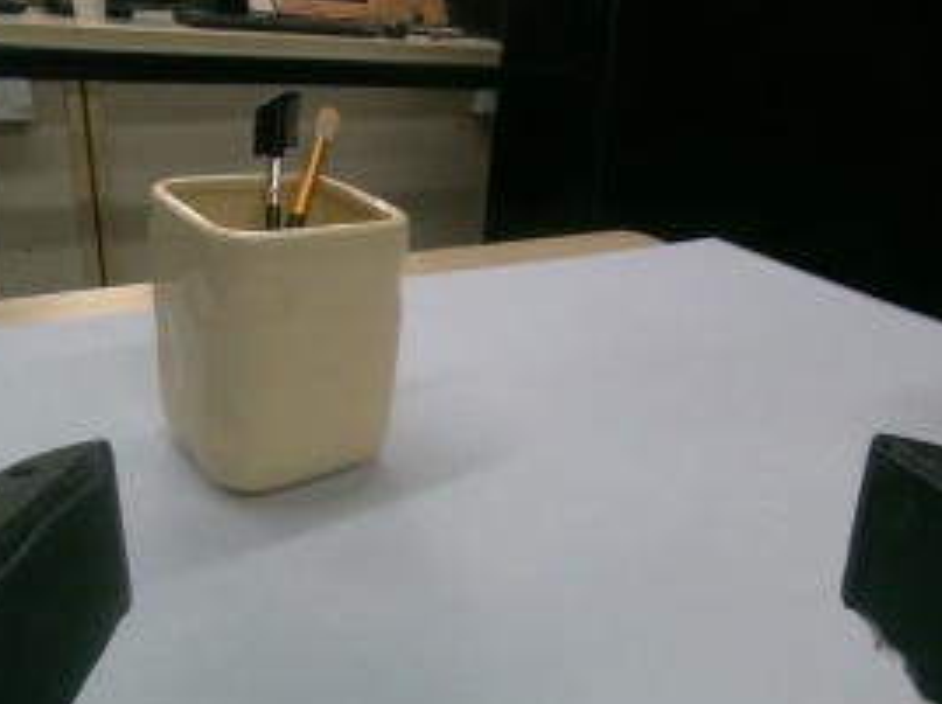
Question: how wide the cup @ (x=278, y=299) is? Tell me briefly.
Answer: That'd be about 9.4 cm.

